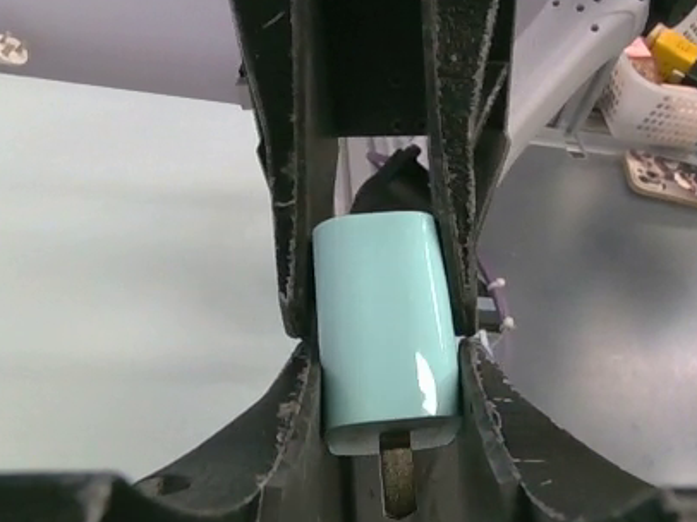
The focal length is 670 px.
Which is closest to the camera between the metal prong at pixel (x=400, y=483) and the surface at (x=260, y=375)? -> metal prong at pixel (x=400, y=483)
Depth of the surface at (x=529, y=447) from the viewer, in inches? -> 3.4
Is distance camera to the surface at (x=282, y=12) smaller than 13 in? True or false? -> true
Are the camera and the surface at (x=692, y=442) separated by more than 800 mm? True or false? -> false
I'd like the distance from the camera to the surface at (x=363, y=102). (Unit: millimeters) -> 176
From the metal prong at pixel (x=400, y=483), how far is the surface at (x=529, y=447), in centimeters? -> 4.8
